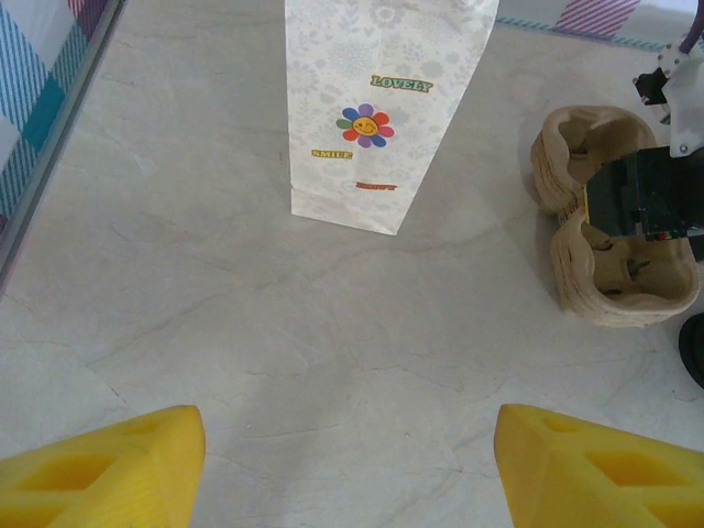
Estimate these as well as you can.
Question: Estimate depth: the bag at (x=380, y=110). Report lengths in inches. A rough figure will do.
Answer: 11 in

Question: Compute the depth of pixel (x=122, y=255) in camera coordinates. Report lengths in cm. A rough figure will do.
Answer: 41 cm

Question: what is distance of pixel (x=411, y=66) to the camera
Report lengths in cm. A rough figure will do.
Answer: 25 cm

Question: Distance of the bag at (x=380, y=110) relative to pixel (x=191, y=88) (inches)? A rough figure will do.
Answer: 12 in

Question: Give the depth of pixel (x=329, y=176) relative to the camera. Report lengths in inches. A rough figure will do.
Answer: 14 in

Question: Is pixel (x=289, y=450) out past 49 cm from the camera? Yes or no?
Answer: no

